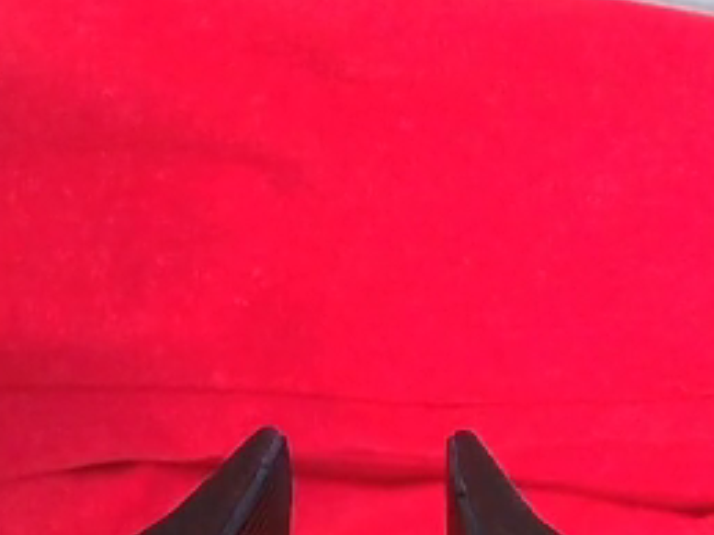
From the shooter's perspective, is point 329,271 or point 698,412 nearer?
point 329,271

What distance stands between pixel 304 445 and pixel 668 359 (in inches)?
3.58

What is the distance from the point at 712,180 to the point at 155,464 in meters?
0.141

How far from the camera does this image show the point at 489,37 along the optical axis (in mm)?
226

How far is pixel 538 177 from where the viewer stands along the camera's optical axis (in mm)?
237

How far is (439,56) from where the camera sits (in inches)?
8.81

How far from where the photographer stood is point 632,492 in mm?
257

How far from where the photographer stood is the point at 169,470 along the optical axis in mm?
221

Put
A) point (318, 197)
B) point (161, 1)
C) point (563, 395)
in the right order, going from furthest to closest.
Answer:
point (563, 395), point (318, 197), point (161, 1)

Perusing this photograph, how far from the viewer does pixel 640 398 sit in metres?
0.253

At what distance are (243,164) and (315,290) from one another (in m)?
0.030

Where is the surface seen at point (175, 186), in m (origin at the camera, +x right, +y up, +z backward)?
(-0.035, 0.015, -0.211)

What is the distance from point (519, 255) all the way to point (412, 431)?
0.045m

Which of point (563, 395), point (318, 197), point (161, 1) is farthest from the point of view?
point (563, 395)

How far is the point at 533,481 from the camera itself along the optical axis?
0.815ft

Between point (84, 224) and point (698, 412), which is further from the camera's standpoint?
point (698, 412)

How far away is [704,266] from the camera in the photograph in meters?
0.253

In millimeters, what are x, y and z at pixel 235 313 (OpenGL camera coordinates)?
(-24, -9, -220)

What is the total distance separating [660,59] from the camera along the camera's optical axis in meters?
0.240

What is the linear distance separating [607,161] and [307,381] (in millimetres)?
83

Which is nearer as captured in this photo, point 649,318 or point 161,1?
point 161,1

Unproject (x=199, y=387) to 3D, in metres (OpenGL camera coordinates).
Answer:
(-0.032, -0.024, -0.219)

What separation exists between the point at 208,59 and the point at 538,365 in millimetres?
100
